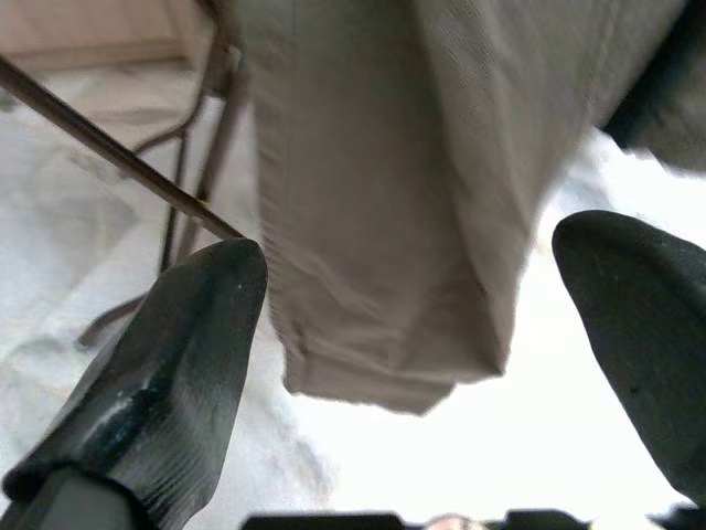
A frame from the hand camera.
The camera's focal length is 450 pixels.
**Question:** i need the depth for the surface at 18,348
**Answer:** 763 mm

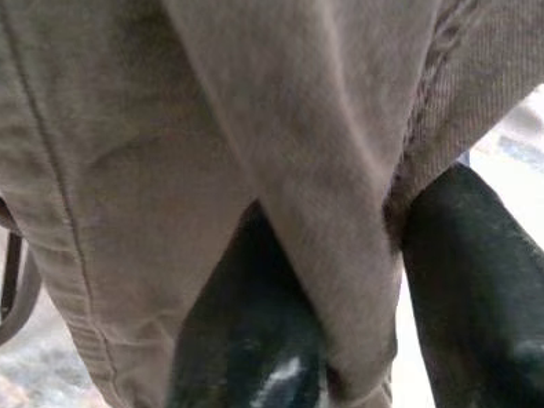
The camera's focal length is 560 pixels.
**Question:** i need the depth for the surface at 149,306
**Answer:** 139 mm

